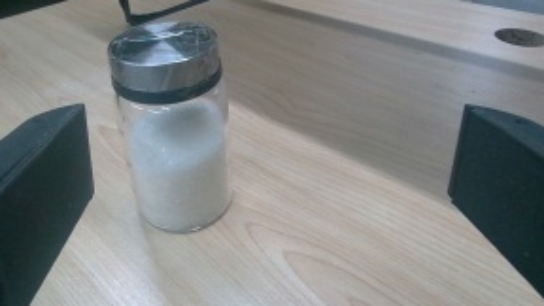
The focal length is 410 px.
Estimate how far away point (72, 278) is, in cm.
22.8
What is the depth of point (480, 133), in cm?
8.9
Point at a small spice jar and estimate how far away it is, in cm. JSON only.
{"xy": [163, 53], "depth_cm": 20.7}
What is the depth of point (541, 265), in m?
0.074
